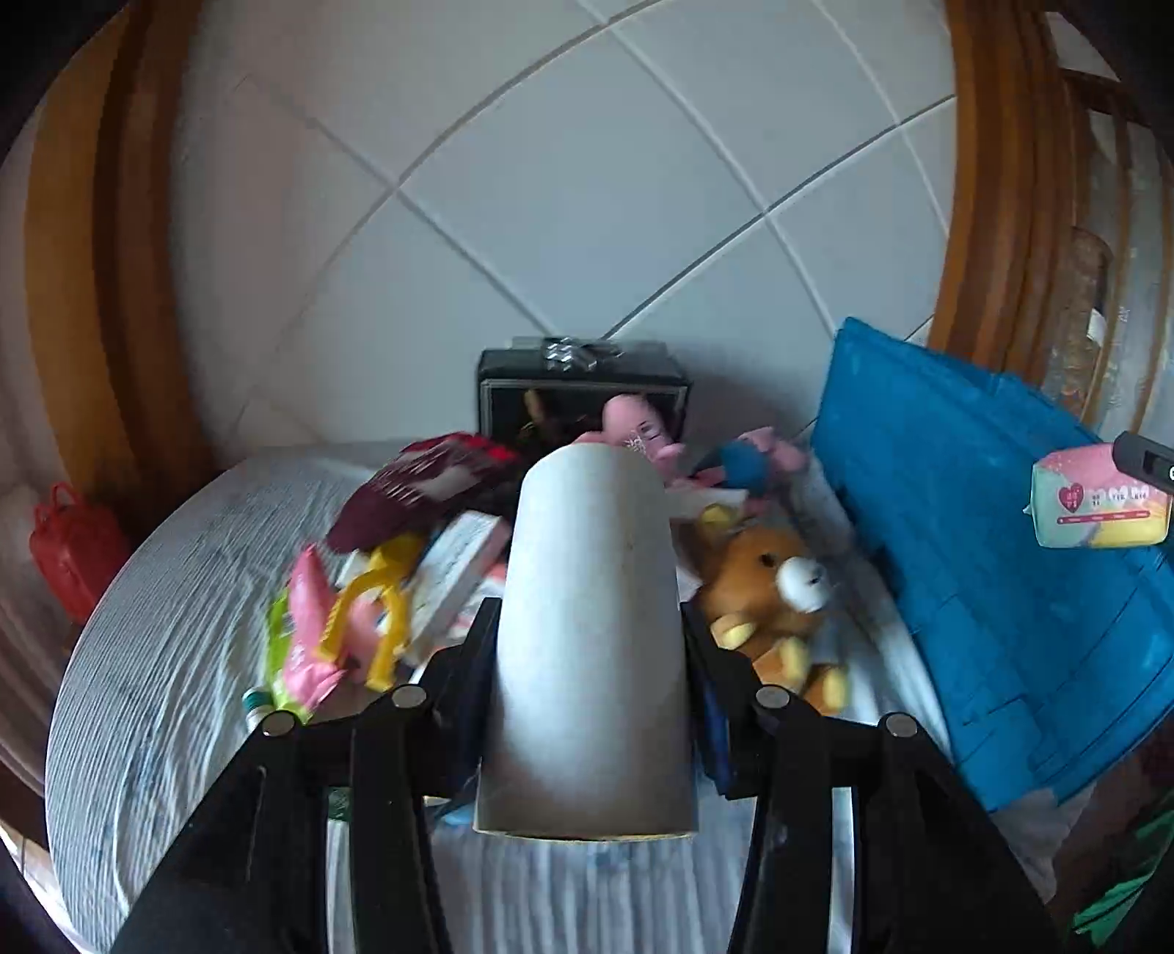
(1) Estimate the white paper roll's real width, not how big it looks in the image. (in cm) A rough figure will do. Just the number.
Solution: 4
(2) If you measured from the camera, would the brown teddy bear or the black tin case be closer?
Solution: brown teddy bear
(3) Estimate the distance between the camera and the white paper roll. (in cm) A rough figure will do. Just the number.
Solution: 8
